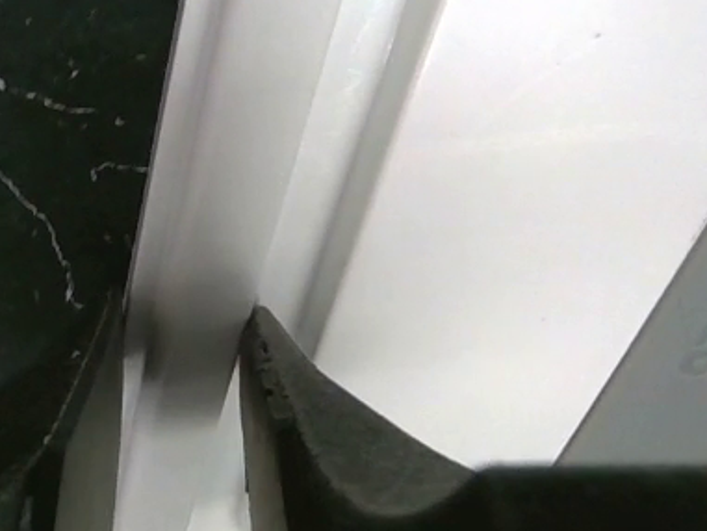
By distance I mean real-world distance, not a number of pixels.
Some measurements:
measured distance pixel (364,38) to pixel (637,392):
10.2 cm
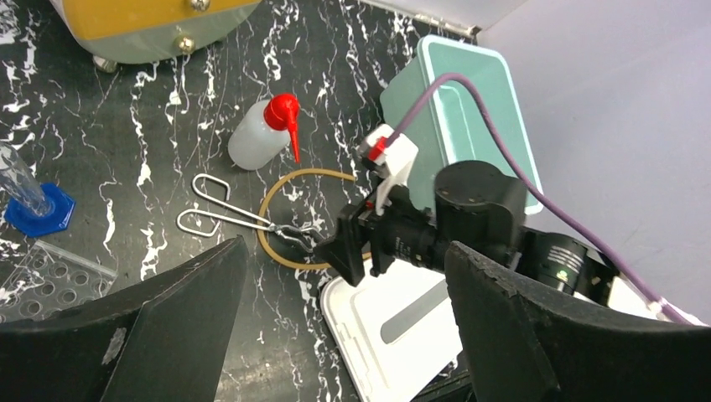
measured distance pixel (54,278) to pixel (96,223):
6.9 cm
